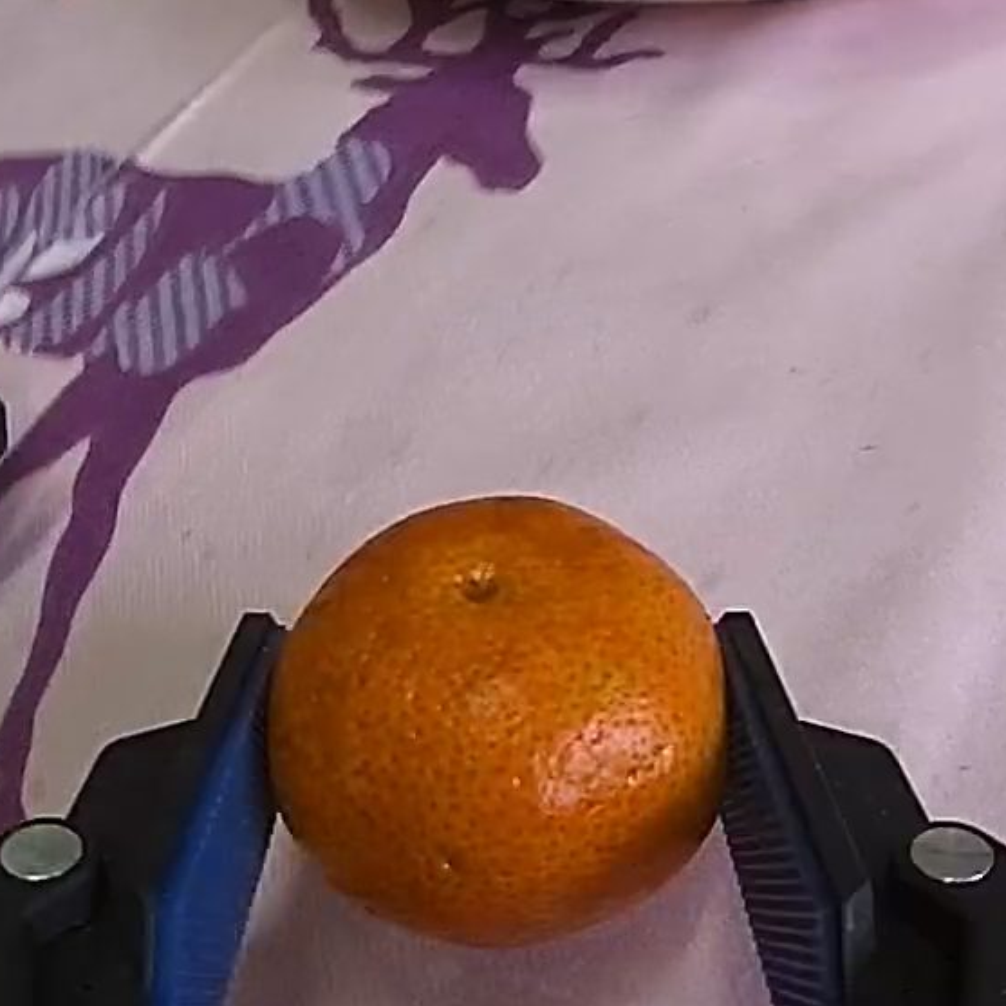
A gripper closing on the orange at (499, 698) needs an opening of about 4.3 centimeters.
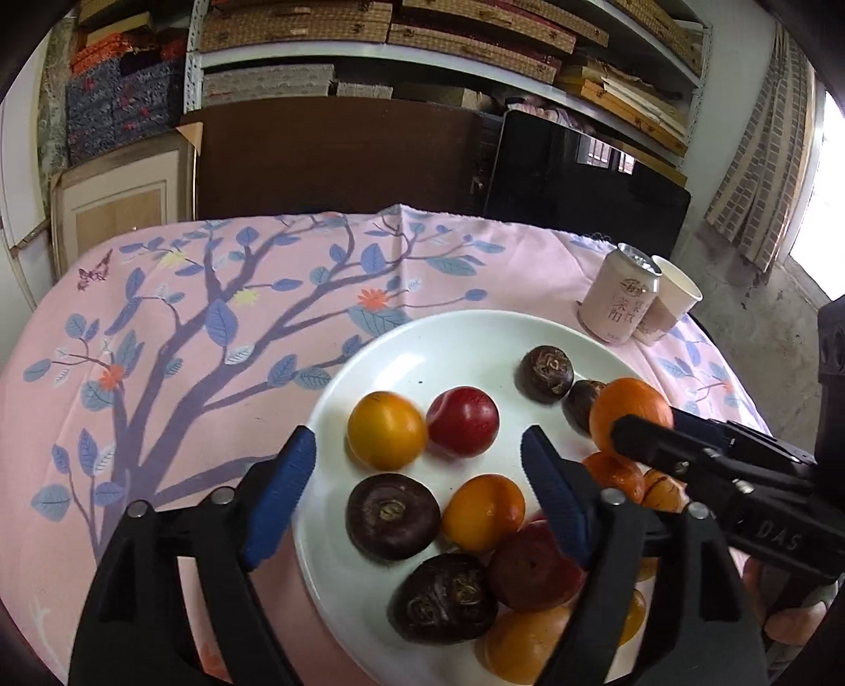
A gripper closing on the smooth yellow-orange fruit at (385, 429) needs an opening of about 3.8 centimeters.
